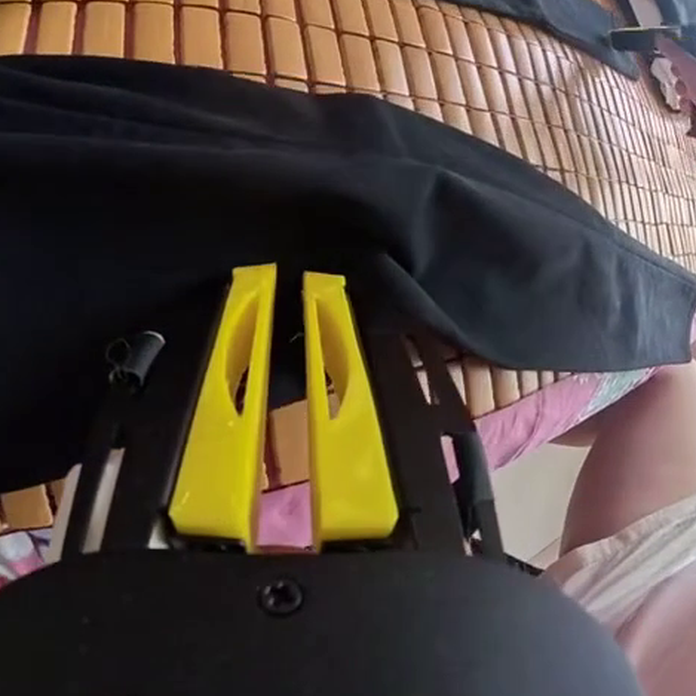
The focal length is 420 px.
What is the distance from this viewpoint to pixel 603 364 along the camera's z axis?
314mm

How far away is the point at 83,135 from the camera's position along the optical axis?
0.127 m

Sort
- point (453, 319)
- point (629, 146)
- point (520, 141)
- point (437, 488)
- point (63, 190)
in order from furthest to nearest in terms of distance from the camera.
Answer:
point (629, 146)
point (520, 141)
point (453, 319)
point (63, 190)
point (437, 488)

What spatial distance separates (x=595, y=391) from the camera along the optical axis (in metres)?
0.353

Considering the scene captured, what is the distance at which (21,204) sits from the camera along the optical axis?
0.117 meters

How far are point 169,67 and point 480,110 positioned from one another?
0.213 meters

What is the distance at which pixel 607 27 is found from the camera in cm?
37.9

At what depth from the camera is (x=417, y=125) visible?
0.216 meters

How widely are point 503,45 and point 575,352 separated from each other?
25.0 centimetres

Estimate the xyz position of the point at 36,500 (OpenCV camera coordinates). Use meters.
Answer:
(-0.125, 0.070, 0.139)

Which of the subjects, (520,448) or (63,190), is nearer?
(63,190)

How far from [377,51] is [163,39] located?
13.2 cm

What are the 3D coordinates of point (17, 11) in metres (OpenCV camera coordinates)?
(-0.152, -0.150, 0.109)

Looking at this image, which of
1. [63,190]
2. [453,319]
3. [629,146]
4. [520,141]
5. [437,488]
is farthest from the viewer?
[629,146]

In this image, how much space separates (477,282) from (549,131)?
0.181m

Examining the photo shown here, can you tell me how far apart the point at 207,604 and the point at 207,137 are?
0.166m

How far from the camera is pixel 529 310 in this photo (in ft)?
0.832

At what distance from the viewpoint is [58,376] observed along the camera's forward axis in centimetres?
13.5

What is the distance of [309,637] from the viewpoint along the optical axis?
0.160 feet

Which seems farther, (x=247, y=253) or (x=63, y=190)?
(x=247, y=253)

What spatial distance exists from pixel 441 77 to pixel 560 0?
0.868 ft

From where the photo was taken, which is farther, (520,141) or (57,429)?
(520,141)

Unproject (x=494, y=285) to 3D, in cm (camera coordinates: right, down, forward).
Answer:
(8.7, -3.4, 23.8)
